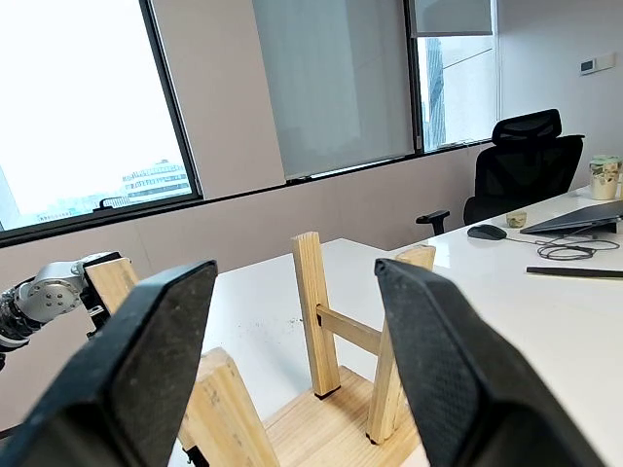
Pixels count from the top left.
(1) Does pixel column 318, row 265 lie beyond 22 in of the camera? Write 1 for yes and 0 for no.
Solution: 0
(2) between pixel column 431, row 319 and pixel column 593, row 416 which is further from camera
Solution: pixel column 593, row 416
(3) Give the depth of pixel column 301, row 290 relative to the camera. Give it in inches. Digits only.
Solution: 13.4
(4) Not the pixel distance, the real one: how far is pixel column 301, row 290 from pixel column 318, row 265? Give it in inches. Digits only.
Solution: 1.4
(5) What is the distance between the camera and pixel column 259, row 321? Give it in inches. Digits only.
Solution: 25.2
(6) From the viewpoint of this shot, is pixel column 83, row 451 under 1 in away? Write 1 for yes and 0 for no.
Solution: 0
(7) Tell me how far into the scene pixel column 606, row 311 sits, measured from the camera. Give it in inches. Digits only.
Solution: 18.1
